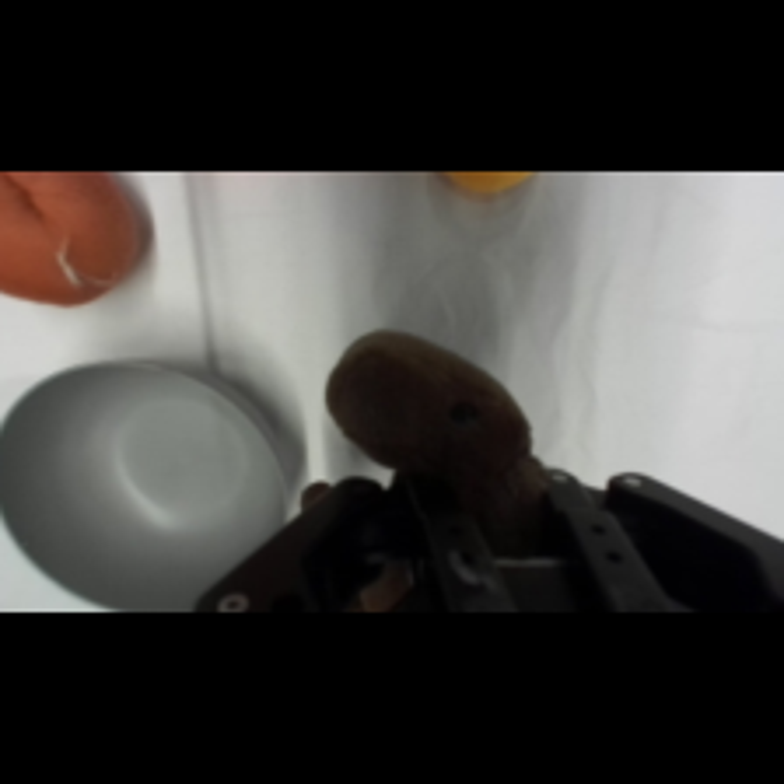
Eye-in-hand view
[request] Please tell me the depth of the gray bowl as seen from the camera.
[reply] I'd estimate 309 mm.
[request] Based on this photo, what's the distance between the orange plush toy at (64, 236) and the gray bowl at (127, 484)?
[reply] 179 mm
